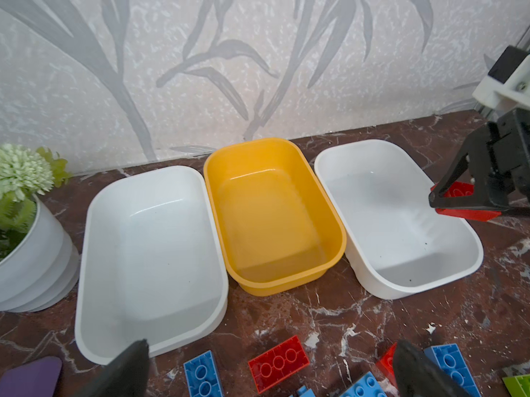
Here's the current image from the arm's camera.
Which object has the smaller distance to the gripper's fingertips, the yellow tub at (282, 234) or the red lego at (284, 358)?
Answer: the red lego
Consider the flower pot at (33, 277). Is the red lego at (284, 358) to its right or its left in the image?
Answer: right
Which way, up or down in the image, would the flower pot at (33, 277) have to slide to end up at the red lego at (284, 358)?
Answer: down
